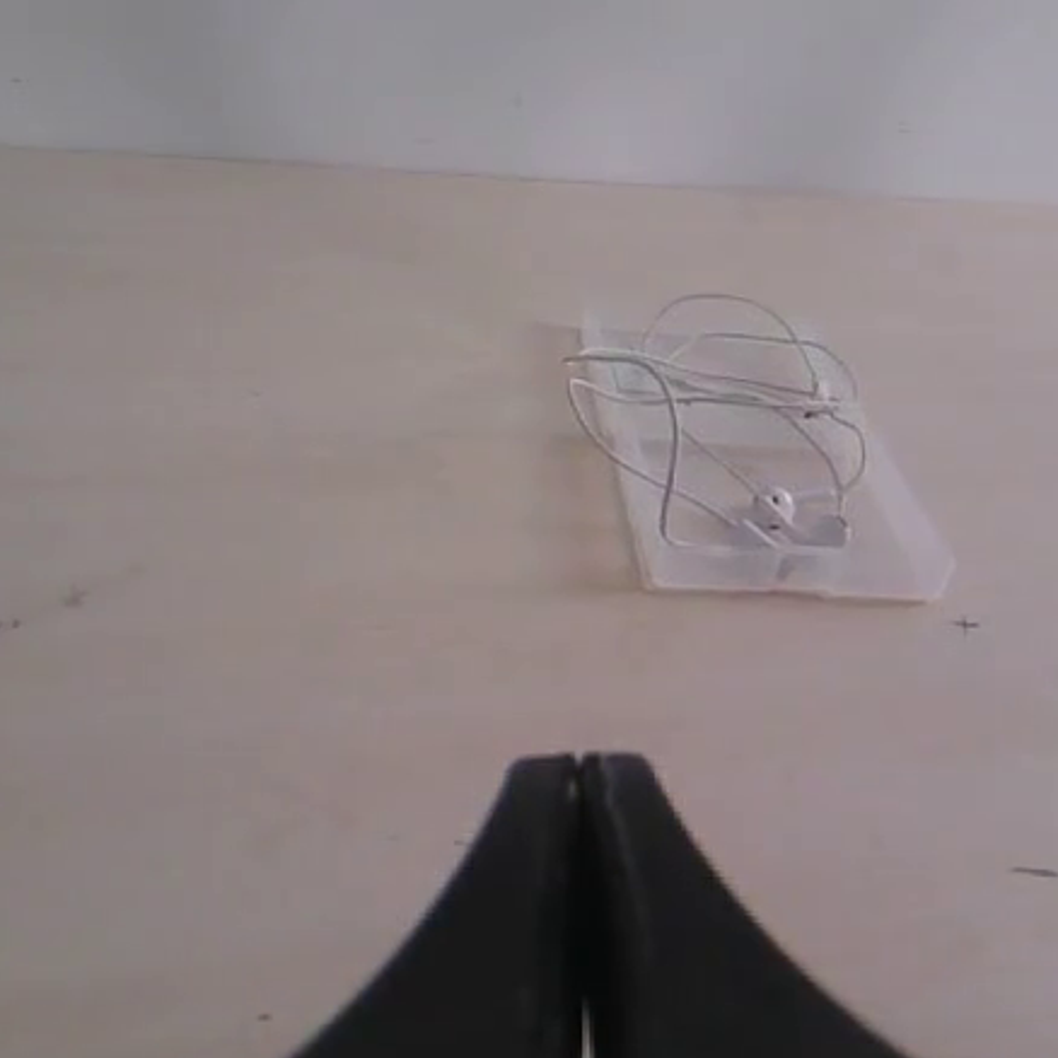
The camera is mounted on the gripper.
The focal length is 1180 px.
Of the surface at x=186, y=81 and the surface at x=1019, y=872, the surface at x=186, y=81 is higher.
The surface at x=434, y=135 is 20 millimetres above the work surface.
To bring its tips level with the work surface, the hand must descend 163 millimetres.
